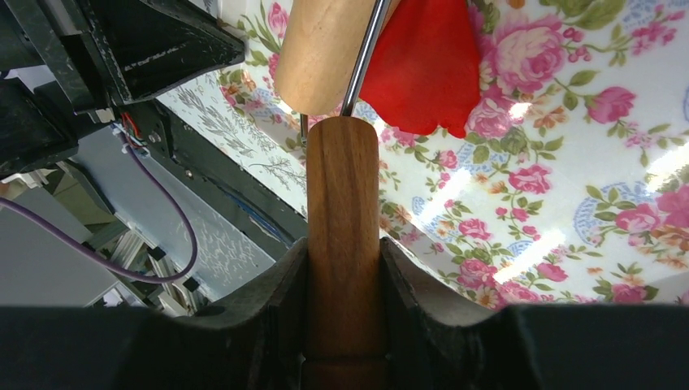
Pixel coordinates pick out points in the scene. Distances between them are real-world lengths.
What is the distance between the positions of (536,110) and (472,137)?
0.112ft

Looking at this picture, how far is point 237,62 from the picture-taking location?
24.2 cm

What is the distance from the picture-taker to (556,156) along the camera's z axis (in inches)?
6.53

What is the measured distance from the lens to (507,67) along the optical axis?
155mm

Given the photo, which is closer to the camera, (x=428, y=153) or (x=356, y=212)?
(x=356, y=212)

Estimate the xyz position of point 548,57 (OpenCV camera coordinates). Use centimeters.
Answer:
(8.3, -5.9, 14.4)

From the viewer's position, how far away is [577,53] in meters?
0.138

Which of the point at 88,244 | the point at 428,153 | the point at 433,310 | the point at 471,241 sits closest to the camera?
the point at 433,310

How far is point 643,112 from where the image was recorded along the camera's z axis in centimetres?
13.7

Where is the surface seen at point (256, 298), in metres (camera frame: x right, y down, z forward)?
(-0.021, 0.023, 0.081)

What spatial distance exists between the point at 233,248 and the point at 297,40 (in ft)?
1.301

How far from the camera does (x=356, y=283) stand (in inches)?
4.35

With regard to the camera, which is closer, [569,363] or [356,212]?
[569,363]

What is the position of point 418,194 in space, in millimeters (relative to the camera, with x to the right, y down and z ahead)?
(47, -3, 234)

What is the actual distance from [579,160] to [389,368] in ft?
0.445

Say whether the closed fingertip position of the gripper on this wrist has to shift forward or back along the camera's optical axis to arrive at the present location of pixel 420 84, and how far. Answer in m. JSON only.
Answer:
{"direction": "forward", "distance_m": 0.032}

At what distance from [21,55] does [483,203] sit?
0.247m

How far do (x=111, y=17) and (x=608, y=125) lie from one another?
244mm

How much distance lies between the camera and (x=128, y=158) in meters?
0.536

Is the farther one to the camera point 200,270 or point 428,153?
point 200,270

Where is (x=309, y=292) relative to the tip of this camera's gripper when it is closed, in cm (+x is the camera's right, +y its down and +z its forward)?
(-1.1, 1.0, -4.2)

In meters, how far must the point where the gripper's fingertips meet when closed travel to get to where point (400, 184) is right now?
0.099

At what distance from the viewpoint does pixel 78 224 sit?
2097mm

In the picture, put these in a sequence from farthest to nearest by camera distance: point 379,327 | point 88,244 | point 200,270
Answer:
point 88,244
point 200,270
point 379,327

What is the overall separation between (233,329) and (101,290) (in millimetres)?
2443

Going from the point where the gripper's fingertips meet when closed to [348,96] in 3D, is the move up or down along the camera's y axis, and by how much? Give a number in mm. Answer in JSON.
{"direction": "up", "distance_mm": 59}

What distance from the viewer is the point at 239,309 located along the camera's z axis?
0.072 m
